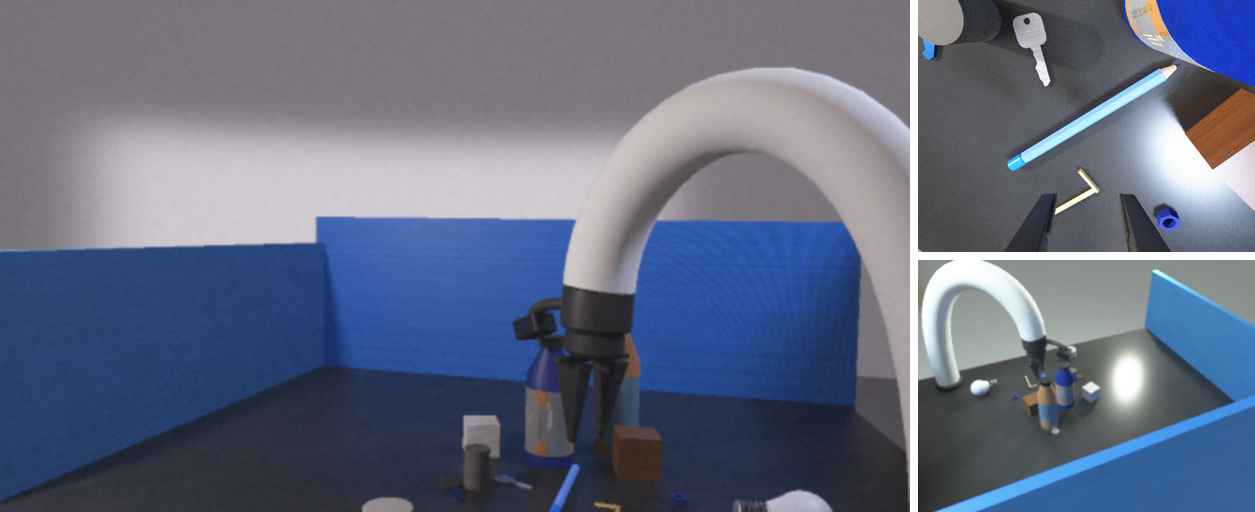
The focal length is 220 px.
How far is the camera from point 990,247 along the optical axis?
228mm

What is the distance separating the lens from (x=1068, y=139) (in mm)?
174

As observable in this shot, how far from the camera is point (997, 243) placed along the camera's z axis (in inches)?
8.87

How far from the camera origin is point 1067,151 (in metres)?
0.178

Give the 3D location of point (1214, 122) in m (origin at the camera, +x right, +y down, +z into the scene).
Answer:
(0.085, -0.002, 0.146)

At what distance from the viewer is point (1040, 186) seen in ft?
0.634

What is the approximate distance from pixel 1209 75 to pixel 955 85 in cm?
17.7

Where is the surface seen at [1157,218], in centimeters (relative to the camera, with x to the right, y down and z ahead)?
(6.2, 8.2, 19.8)

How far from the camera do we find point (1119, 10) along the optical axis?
0.136m

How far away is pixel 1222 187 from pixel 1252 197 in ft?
0.187

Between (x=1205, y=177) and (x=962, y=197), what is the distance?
20.9 cm

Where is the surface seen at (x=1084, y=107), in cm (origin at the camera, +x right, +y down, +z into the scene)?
(-0.1, -1.4, 16.2)

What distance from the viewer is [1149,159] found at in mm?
175

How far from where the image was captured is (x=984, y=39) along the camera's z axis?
5.43 inches

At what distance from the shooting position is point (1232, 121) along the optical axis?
0.440ft

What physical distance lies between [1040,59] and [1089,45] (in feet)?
0.112

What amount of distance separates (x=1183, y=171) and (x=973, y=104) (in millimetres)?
169
